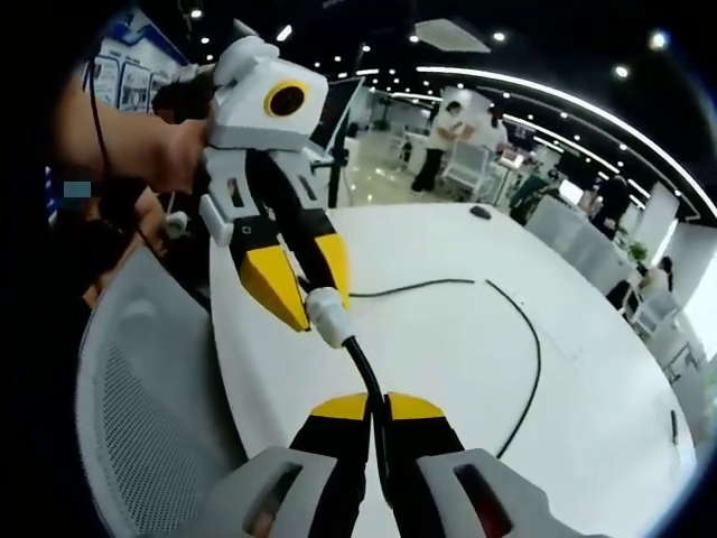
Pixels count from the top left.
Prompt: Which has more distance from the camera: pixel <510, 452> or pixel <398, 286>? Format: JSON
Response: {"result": "pixel <398, 286>"}

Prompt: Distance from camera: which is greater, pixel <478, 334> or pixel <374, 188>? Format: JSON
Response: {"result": "pixel <374, 188>"}

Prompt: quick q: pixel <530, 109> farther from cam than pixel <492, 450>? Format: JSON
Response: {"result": true}

